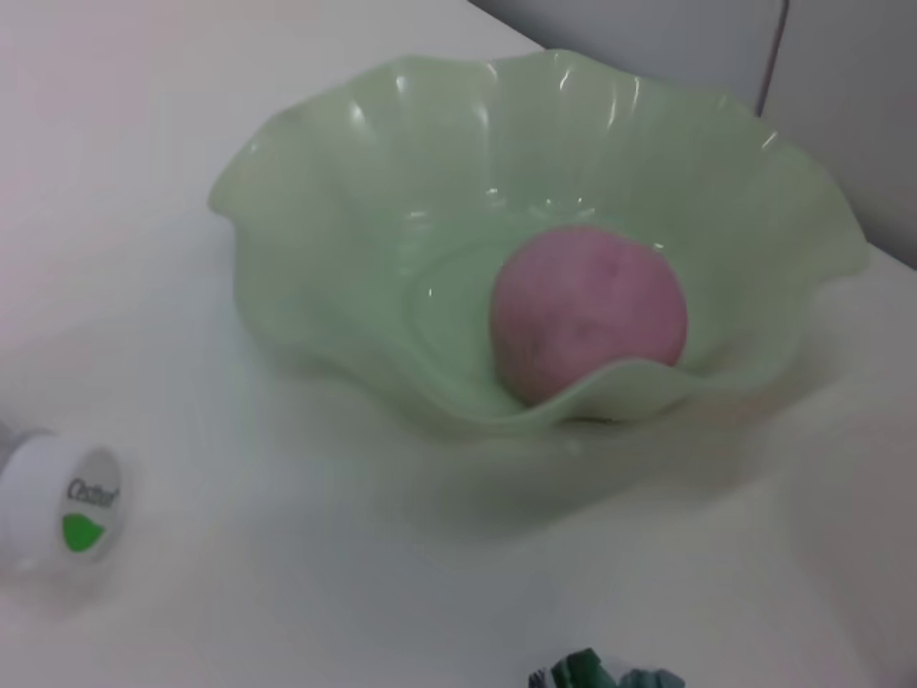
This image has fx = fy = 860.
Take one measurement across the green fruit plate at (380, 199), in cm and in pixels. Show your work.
True span ≈ 20.1 cm
Edges: (237, 254), (860, 229)
Span in pixels = sqrt((860 - 237)^2 + (254 - 229)^2) = 624 px
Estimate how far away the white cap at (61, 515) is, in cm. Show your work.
True span ≈ 3.3 cm
Edges: (61, 437), (61, 569)
Span in pixels = 569 - 437 = 132 px
Depth = focal length * true span / span in pixels = 860 * 3.3 / 132 = 21.5 cm
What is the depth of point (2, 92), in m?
0.47
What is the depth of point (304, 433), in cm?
28.6
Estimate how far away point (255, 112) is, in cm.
45.9
